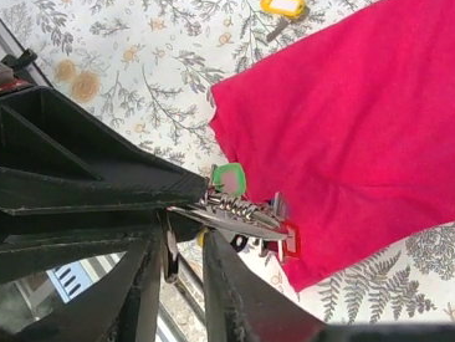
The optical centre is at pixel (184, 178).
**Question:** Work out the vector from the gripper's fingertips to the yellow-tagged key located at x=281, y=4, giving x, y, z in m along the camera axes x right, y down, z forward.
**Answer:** (0.102, -0.200, 0.357)

